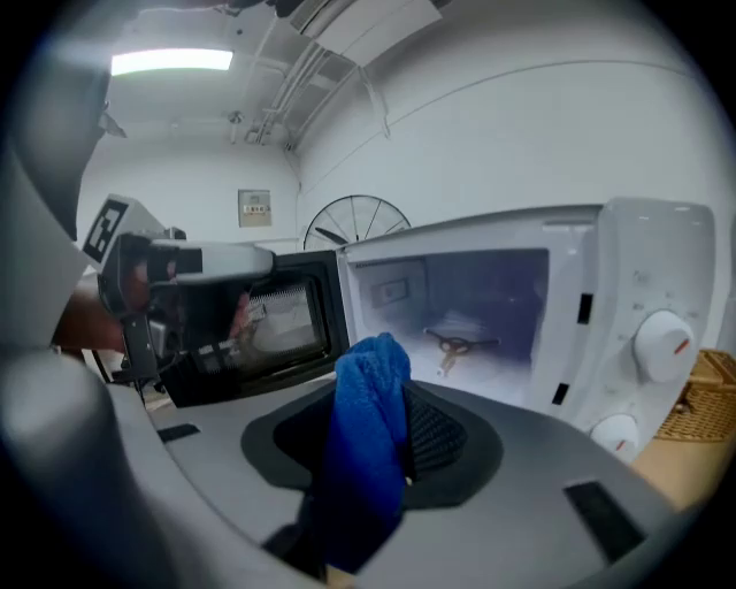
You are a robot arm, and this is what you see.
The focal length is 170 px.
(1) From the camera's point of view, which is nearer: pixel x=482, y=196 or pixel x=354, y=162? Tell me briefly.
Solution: The closer one is pixel x=482, y=196.
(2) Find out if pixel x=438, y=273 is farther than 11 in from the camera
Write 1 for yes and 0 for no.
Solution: 1
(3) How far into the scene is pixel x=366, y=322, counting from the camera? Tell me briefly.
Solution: 14.0 in.
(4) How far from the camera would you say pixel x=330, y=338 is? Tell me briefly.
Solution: Roughly 12.6 in from the viewpoint.
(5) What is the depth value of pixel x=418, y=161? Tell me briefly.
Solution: Depth: 41.8 in.
